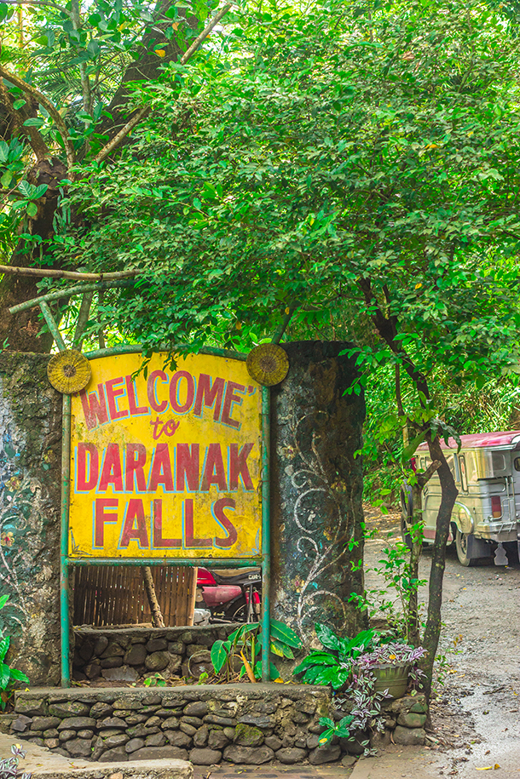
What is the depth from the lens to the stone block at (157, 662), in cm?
645.7
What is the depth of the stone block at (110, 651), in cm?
643.4
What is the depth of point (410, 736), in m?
5.188
